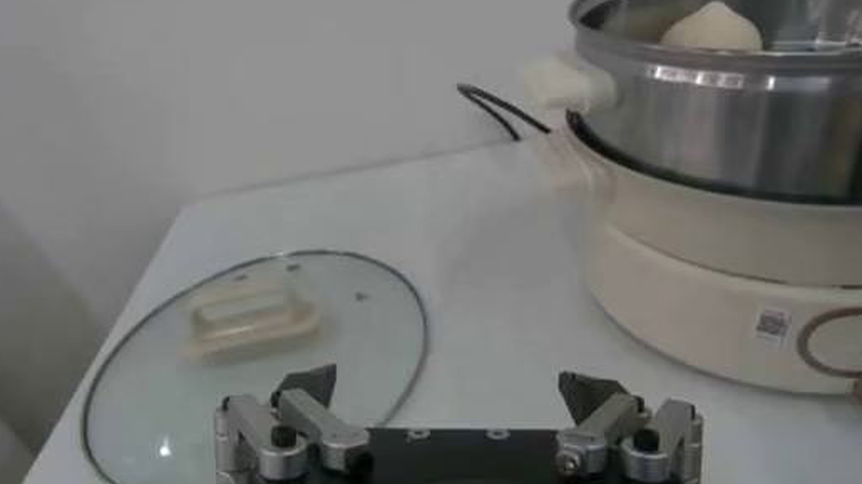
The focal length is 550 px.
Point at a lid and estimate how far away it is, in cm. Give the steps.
Pixel: (307, 308)
Edge pixels: (88, 459), (414, 288)
Apparent size = √((414 - 88)² + (459 - 288)²) = 368 px
True size ≈ 27.9 cm
Distance from the camera = focal length · true size / apparent size = 550 · 27.9 / 368 = 41.7 cm
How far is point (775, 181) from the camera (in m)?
0.274
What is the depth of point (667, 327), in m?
0.370
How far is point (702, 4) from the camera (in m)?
0.453
